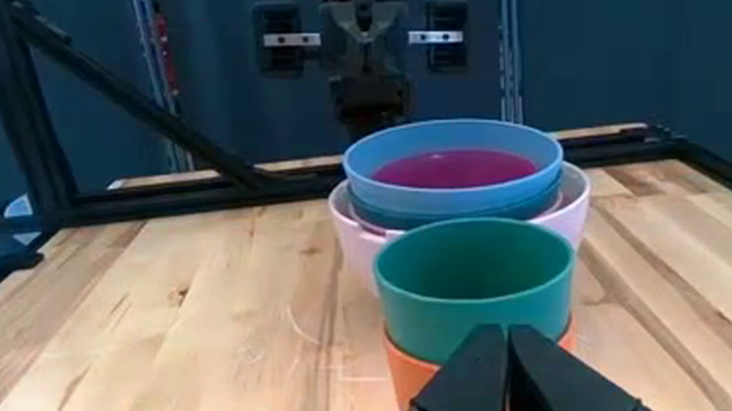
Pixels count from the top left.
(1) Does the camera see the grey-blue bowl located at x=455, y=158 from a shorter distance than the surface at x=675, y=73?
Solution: yes
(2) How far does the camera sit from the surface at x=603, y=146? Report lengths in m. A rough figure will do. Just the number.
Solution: 0.80
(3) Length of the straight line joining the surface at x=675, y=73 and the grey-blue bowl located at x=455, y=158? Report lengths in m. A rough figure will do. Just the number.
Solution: 1.44
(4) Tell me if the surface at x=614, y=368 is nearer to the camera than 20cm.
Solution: no
